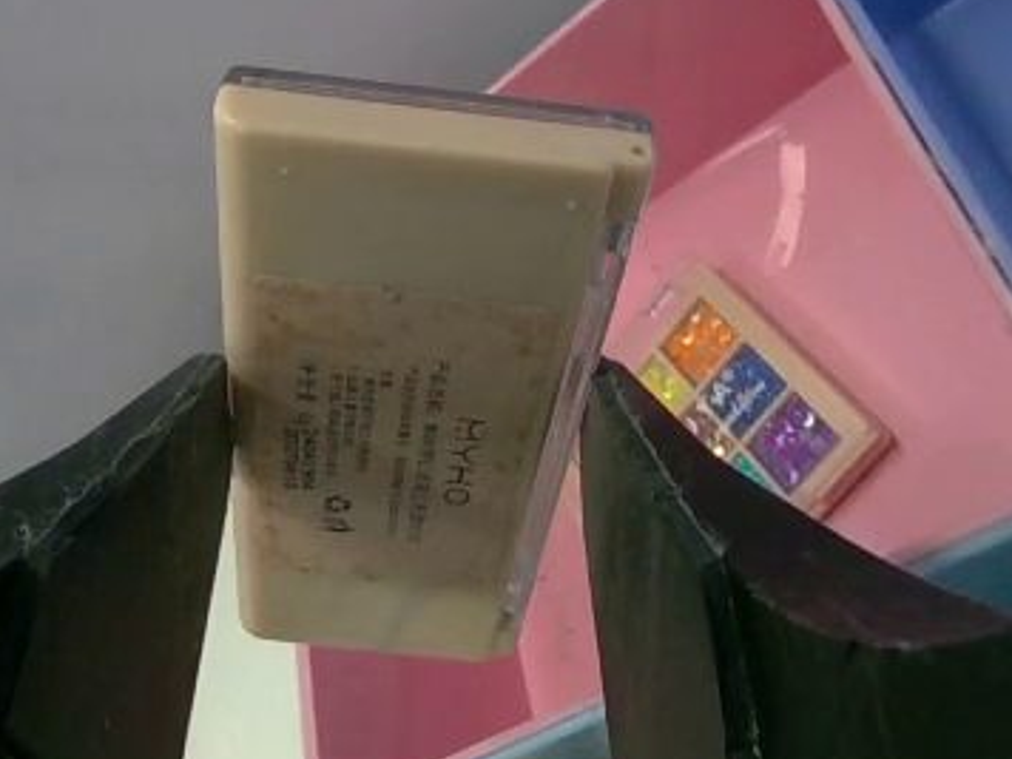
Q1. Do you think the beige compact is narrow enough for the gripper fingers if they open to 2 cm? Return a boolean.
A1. False

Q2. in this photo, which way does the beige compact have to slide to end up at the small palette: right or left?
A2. right

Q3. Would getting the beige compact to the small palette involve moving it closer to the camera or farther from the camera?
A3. farther

